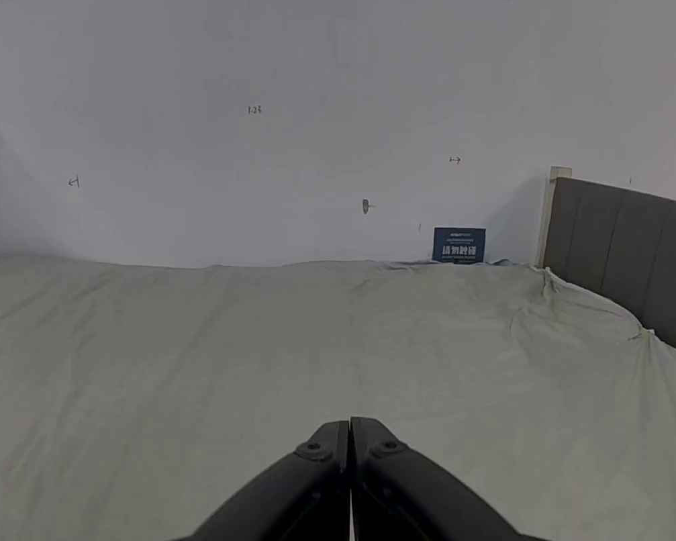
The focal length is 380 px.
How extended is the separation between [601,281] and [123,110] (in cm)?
145.0

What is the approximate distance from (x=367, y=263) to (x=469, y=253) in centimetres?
35.1

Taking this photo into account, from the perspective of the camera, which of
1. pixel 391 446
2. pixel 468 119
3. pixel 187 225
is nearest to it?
pixel 391 446

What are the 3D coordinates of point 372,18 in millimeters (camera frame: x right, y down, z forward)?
(94, -744, 966)

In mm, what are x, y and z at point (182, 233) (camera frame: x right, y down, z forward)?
(-493, -113, 1148)

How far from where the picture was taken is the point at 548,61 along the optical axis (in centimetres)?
100.6

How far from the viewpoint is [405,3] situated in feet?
3.120

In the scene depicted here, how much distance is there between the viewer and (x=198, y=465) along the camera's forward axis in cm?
39.4

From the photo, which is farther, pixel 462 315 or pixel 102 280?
pixel 102 280

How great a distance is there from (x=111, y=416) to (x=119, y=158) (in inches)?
35.98

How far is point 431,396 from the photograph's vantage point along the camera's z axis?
0.528m

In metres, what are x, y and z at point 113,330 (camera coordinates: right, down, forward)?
(-0.451, 0.122, 0.678)

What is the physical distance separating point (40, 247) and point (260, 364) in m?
1.134

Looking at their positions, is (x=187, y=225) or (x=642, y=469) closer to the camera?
(x=642, y=469)

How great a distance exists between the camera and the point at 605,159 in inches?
43.78

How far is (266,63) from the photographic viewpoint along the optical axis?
1.000 metres

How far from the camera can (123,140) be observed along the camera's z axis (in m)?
1.048

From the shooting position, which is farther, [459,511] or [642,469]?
[642,469]

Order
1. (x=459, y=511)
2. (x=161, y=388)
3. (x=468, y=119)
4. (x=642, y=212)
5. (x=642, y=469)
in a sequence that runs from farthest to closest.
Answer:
(x=468, y=119), (x=642, y=212), (x=161, y=388), (x=642, y=469), (x=459, y=511)

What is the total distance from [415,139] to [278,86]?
440 mm

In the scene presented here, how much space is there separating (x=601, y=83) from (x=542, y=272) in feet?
2.428

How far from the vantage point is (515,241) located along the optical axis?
1198 millimetres

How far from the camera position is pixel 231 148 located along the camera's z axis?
1.075 m
